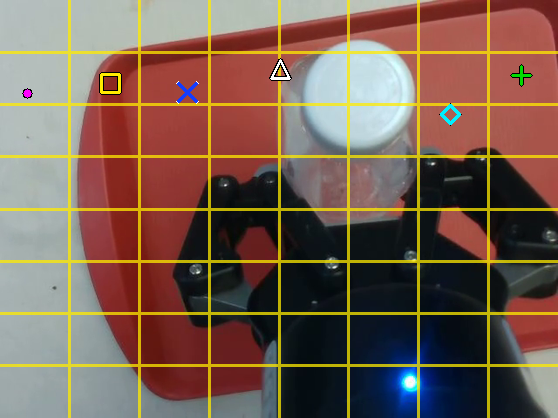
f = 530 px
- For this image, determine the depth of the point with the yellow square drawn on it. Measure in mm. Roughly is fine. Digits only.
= 393
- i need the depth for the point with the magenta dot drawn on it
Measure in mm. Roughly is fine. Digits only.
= 403
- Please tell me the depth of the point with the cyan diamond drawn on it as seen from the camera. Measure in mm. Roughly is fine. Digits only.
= 396
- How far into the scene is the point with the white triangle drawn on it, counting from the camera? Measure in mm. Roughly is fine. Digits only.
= 397
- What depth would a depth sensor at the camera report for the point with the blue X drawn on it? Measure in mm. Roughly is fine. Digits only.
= 400
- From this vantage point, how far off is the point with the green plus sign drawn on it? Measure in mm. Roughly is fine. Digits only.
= 394
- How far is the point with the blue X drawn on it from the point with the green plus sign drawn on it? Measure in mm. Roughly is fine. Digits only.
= 248
